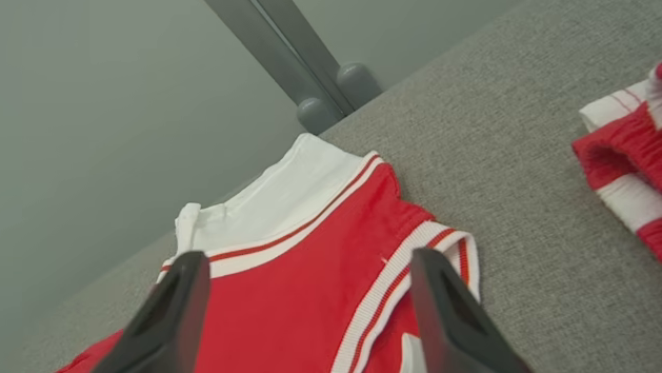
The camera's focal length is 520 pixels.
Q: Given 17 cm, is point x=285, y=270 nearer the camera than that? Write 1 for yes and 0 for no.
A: 0
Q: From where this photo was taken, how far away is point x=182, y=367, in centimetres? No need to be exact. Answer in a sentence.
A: The camera is separated from point x=182, y=367 by 9 cm.
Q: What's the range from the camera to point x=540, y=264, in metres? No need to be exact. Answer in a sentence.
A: Relative to the camera, point x=540, y=264 sits at a depth of 0.18 m.
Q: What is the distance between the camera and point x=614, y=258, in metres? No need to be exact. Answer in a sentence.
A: Point x=614, y=258 appears at a camera distance of 0.17 m.
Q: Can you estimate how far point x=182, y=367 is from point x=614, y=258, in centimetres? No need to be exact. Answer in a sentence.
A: The estimated distance from point x=182, y=367 to point x=614, y=258 is 14 cm.
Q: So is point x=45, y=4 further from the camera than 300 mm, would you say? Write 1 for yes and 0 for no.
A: 1
